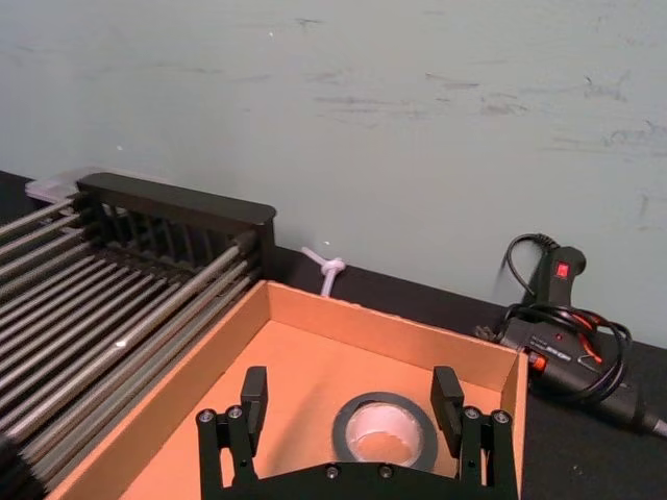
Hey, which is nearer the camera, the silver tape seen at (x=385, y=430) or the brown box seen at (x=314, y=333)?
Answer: the silver tape
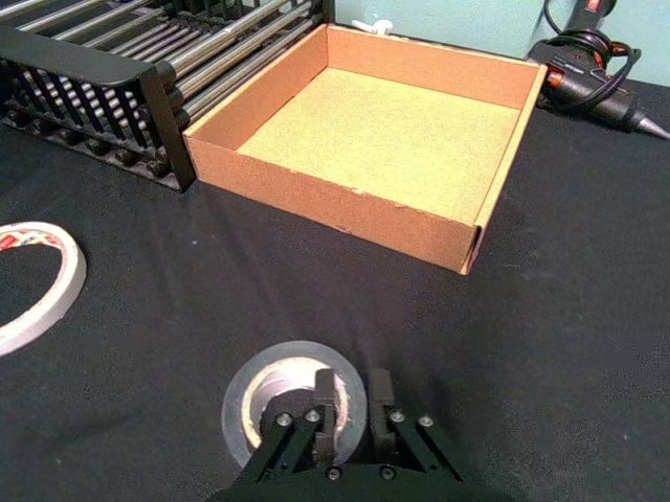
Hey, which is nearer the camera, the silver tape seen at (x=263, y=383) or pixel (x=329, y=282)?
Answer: the silver tape seen at (x=263, y=383)
